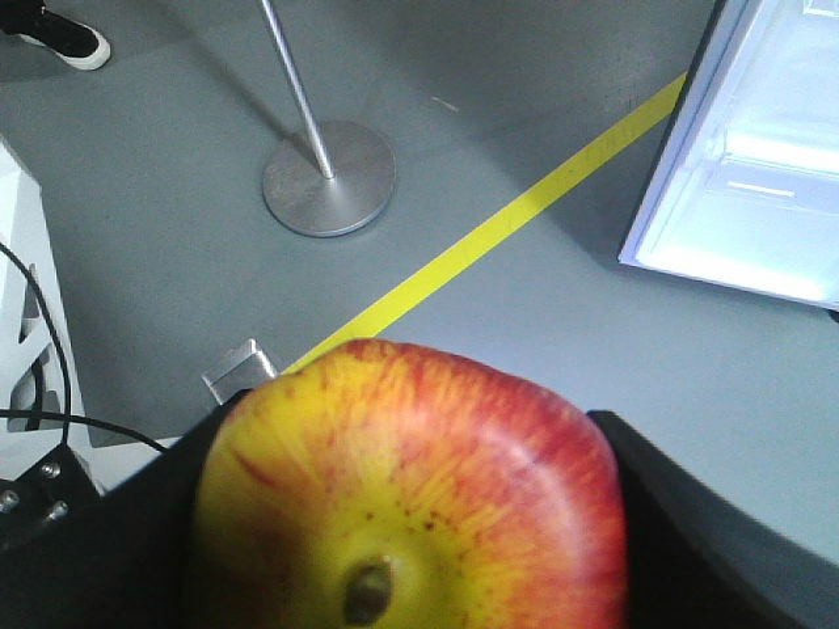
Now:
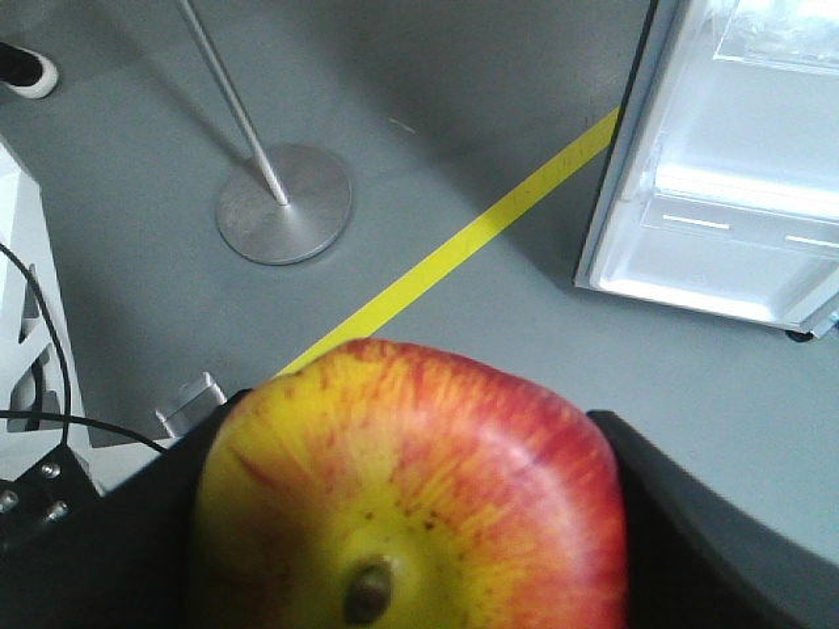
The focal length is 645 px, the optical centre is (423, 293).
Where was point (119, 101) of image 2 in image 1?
[166, 75]
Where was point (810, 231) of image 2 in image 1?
out of view
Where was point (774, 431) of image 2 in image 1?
[817, 410]
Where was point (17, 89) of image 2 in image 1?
[70, 60]
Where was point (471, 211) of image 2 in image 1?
[514, 189]
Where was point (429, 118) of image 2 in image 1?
[473, 97]
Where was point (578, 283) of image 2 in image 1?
[624, 259]
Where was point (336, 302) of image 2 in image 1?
[380, 274]
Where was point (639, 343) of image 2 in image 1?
[682, 321]
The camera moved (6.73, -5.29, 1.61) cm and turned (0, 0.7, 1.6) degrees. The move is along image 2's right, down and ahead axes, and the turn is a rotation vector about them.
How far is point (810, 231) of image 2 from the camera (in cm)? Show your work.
In image 1: out of view, so can't triangulate
Depth by eye ≈ 80.1 cm
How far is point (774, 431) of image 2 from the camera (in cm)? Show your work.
In image 1: (817, 410)
Lens distortion: small
With the camera's turn undone = (817, 410) rotated by (0, -0.7, -1.6) degrees = (809, 398)
Shift in x = 809 − 774 = 35 px
Pixels from centre = 809 − 423 = 386 px
Depth = (focal length × move right − pixels from centre × move ahead) / shift = (645 × 6.73 − 386 × 1.61) / 35 = (4340.85 − 621.46) / 35 = 3719.39 / 35 = 106.3 cm
